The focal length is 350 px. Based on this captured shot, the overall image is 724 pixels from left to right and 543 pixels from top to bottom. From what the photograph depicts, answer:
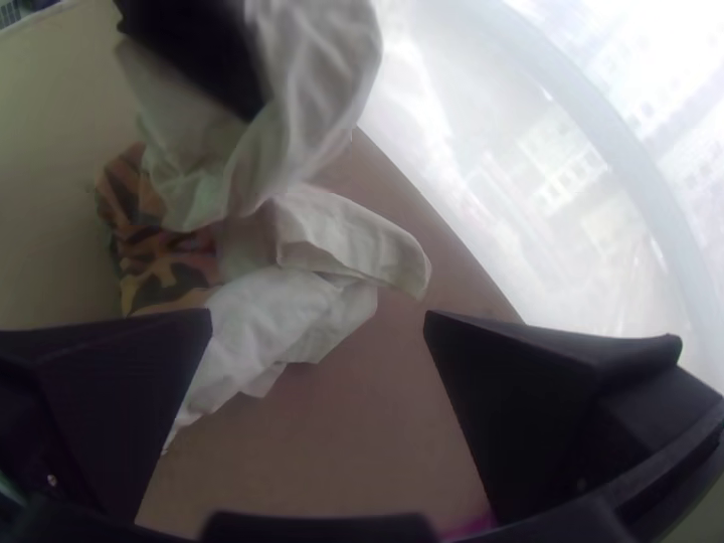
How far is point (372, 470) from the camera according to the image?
290 millimetres

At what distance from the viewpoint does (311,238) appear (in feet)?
0.829

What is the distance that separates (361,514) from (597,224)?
53.3cm

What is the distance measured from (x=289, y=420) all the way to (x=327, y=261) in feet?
0.483

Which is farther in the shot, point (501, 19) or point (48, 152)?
point (501, 19)

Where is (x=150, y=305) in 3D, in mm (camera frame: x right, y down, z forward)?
(-157, 30, 225)

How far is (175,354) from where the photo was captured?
0.079m

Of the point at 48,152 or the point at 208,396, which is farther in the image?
the point at 48,152

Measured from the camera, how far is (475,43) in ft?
1.503

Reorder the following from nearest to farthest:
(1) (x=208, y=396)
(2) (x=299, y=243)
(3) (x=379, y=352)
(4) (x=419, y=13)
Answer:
(1) (x=208, y=396), (2) (x=299, y=243), (3) (x=379, y=352), (4) (x=419, y=13)

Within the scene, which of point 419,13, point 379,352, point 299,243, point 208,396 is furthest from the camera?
point 419,13

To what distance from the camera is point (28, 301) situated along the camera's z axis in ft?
0.712

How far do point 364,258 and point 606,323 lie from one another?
54.4 centimetres

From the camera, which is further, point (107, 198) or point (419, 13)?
point (419, 13)

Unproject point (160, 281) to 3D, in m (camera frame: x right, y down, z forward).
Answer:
(-0.156, 0.011, 0.238)

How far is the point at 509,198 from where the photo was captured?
0.574 meters

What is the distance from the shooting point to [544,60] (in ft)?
1.315

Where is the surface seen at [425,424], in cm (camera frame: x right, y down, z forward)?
(6.8, 15.7, 32.4)

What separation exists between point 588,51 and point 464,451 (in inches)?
21.51

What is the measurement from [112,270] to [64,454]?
29.9cm

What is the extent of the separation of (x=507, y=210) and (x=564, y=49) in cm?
30.5

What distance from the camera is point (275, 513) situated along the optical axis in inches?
9.69

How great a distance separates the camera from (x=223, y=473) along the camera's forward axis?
0.804ft
